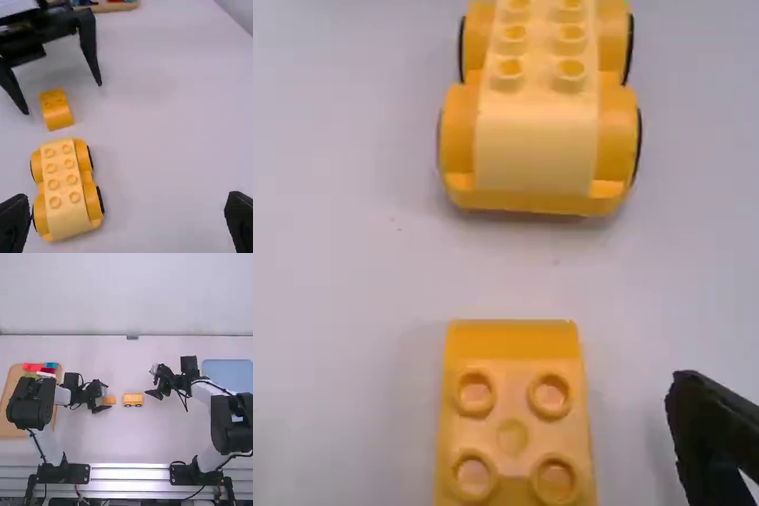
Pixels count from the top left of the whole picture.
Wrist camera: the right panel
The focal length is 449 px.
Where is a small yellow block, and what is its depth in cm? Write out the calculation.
Pixel: (512, 411)
Opposite edges: (438, 412), (586, 412)
Size in the image = 586 - 438 = 148 px
Real size: about 3.2 cm
Depth = focal length * real size / size in the image = 449 * 3.2 / 148 = 9.7 cm
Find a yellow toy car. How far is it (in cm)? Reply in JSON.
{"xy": [538, 151], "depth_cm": 12.2}
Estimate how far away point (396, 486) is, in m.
0.109
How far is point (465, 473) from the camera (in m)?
0.091
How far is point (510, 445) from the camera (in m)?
0.092
